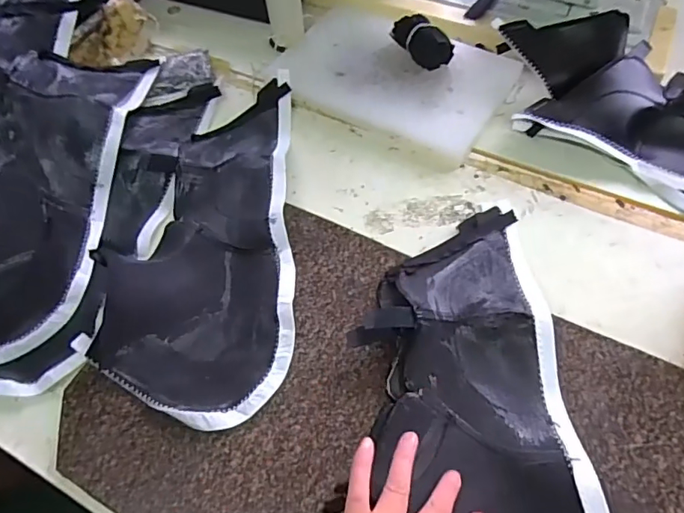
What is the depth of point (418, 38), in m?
0.636
